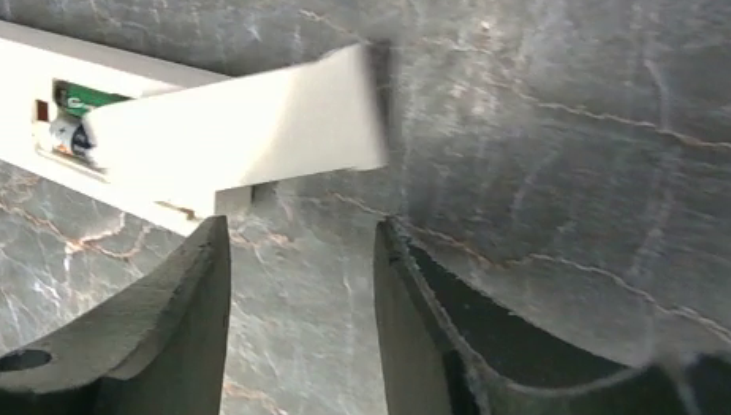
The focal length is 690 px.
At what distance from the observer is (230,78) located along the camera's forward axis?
0.150m

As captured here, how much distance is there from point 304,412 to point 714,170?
11.4 cm

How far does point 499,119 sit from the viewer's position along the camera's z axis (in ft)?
0.447

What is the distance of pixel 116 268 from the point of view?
205 mm

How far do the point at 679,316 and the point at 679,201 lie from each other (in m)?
0.021

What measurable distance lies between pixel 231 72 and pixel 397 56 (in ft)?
0.149

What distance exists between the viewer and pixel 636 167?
12.7cm

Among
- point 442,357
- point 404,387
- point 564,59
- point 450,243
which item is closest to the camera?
point 442,357

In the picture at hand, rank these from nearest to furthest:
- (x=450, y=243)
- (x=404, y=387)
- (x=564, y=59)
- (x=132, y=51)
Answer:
(x=404, y=387)
(x=564, y=59)
(x=450, y=243)
(x=132, y=51)

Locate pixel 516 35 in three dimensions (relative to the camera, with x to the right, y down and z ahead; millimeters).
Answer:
(28, -33, 130)

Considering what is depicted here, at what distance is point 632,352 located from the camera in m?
0.137

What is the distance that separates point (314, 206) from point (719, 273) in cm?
8.4

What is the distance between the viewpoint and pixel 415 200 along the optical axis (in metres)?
0.150

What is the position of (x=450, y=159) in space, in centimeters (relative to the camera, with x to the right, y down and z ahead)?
(1.7, -1.0, 14.4)

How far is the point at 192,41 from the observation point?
0.168 meters

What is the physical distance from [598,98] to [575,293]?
38 mm

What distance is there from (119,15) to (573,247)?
0.129m

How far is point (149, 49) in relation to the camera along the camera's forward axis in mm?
176

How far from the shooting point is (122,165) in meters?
0.159

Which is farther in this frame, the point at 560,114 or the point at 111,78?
the point at 111,78

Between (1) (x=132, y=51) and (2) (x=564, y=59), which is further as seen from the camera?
(1) (x=132, y=51)

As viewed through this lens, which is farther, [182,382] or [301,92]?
[301,92]

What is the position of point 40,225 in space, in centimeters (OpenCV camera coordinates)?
(-10.8, 0.6, 21.9)
